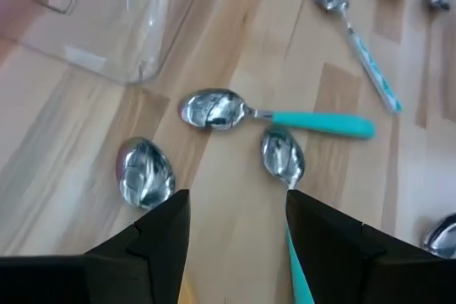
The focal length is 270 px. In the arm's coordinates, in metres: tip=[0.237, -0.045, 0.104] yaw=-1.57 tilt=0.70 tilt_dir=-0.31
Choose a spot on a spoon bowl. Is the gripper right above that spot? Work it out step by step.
Spoon bowl: pixel (144, 171)
Where the gripper would land: (192, 222)
Gap right in the image ≈ -0.038 m
Gap up in the image ≈ 0.037 m
Image right, in the arm's axes = (cos(yaw), sin(yaw)) = (cos(-1.57), sin(-1.57)) = (0.001, -1.000)
Image up, in the arm's axes = (-sin(yaw), cos(yaw)) = (1.000, 0.001)
Move = gap right * image right + gap up * image up = -0.038 * (0.001, -1.000) + 0.037 * (1.000, 0.001) = (0.037, 0.038) m
Target = tip + move = (0.237, -0.045) + (0.037, 0.038) = (0.274, -0.007) m
Distance to move = sqrt(0.037^2 + 0.038^2) = 0.053 m
Lined up (within 0.02 m)? 0.053 >= 0.02, so no
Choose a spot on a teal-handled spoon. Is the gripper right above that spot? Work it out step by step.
Teal-handled spoon: pixel (283, 156)
Where the gripper would land: (192, 222)
Gap right in the image ≈ 0.077 m
Gap up in the image ≈ 0.056 m
Image right, in the arm's axes = (cos(yaw), sin(yaw)) = (cos(-1.57), sin(-1.57)) = (0.001, -1.000)
Image up, in the arm's axes = (-sin(yaw), cos(yaw)) = (1.000, 0.001)
Move = gap right * image right + gap up * image up = 0.077 * (0.001, -1.000) + 0.056 * (1.000, 0.001) = (0.056, -0.077) m
Target = tip + move = (0.237, -0.045) + (0.056, -0.077) = (0.293, -0.122) m
Distance to move = sqrt(0.056^2 + (-0.077)^2) = 0.095 m
Lined up (within 0.02 m)? 0.095 >= 0.02, so no
